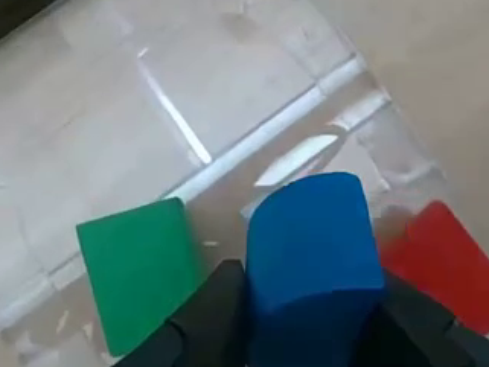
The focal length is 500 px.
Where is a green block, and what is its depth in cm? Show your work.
Location: (140, 274)
Edges: (93, 292), (199, 261)
Size in the image = √((199 - 93)² + (292 - 261)²) = 110 px
Actual size ≈ 2.9 cm
Distance = focal length · actual size / size in the image = 500 · 2.9 / 110 = 13.2 cm
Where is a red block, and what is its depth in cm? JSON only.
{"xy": [448, 264], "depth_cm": 13.1}
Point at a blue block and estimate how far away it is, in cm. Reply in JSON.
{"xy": [310, 268], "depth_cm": 8.3}
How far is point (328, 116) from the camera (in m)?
0.159
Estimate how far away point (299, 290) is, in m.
0.081
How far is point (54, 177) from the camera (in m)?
0.159
